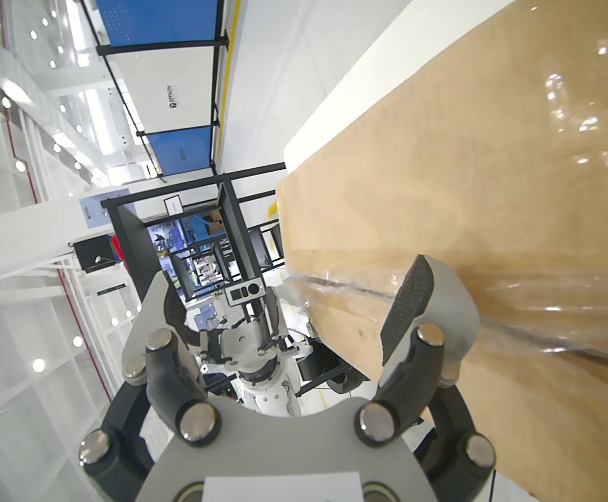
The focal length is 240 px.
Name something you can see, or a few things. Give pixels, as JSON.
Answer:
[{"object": "clear tape", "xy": [534, 314]}]

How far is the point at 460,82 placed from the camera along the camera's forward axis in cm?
9.1

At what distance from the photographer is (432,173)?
0.361ft

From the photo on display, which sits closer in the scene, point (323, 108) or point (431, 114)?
point (431, 114)

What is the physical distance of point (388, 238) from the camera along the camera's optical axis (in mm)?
145

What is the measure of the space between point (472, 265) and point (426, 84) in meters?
0.08

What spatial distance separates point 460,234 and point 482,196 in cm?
1.9

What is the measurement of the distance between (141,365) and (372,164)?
148mm

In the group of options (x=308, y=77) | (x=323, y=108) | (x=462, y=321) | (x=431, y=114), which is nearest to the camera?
(x=462, y=321)

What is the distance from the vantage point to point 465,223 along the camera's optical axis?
10.0 centimetres

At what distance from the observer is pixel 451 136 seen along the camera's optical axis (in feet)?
0.33

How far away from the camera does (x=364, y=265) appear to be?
0.17m

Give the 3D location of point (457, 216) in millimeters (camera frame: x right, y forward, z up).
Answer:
(66, 103, 14)

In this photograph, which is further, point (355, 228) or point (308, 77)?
point (308, 77)

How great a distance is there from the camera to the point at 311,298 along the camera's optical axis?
0.28 meters

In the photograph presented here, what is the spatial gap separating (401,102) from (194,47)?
9.472ft

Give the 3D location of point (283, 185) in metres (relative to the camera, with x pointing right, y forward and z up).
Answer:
(-0.028, 0.301, 0.078)

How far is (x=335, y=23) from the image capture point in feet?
3.56
